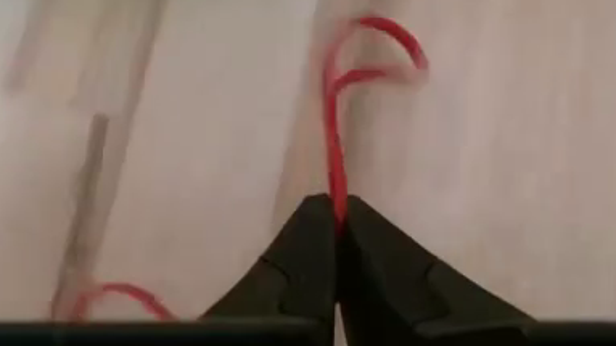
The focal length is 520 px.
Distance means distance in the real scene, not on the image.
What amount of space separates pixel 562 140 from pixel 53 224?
0.141m

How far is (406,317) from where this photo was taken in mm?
63

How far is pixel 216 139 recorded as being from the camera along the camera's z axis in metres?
0.143

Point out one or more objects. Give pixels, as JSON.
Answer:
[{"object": "thin red rubber band", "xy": [333, 132]}]

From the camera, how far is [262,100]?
14.4 cm

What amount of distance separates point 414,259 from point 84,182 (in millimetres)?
102

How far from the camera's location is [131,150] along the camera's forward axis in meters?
0.143

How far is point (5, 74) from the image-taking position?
0.472ft

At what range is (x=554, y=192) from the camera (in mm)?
143

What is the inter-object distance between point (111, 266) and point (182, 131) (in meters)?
0.042

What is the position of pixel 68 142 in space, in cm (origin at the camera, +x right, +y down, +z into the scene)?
(-6.7, -0.9, 14.3)

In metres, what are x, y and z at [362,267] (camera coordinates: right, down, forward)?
(0.008, 0.014, 0.079)

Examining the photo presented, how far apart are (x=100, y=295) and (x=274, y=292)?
0.093 meters

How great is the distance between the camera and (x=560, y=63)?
0.144 m

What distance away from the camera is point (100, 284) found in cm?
14.2
